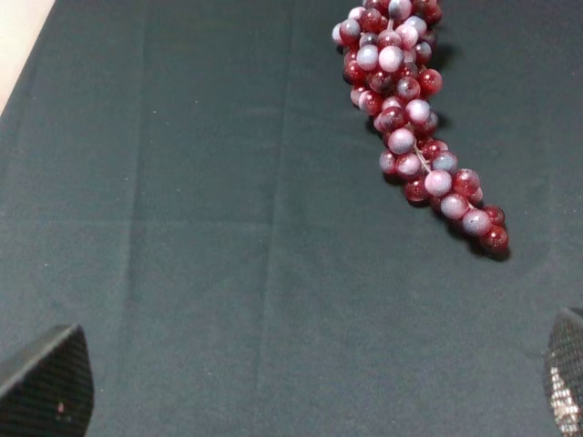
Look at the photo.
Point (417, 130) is 4 cm above the work surface.
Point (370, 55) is 6 cm above the work surface.
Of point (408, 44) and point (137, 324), point (408, 44) is higher.
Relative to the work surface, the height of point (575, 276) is 0 cm.
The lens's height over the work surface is 36 cm.
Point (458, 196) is 4 cm above the work surface.
